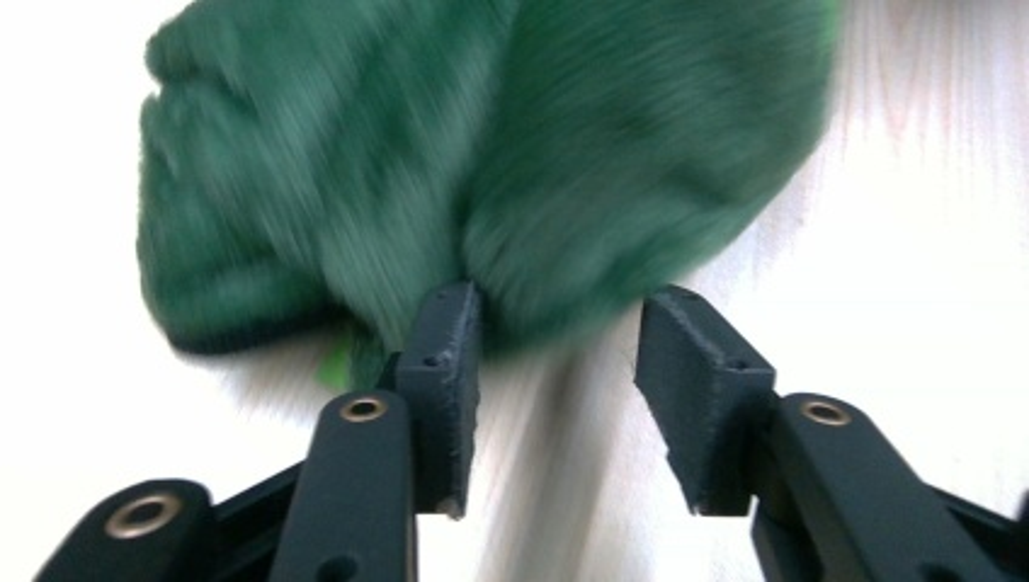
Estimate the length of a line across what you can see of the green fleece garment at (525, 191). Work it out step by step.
Real span ≈ 13.8 cm
Edge pixels: (141, 191), (777, 191)
Span in the image = 777 - 141 = 636 px
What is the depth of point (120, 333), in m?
0.14
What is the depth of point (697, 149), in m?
0.09
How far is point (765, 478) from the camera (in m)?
0.07
